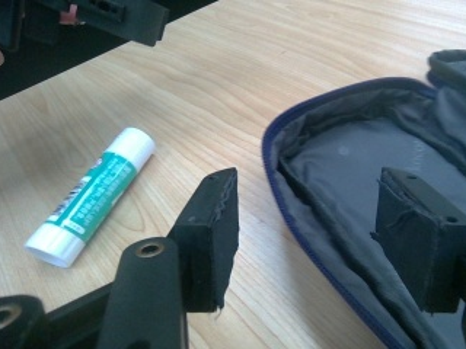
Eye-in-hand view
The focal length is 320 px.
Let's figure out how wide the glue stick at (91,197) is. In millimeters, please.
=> It's about 23 mm across.
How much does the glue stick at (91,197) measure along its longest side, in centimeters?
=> I'd guess 9.7 cm.
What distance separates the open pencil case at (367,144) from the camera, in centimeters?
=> Close to 20.7 cm.
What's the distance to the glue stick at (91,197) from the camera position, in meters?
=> About 0.187 m from the camera.
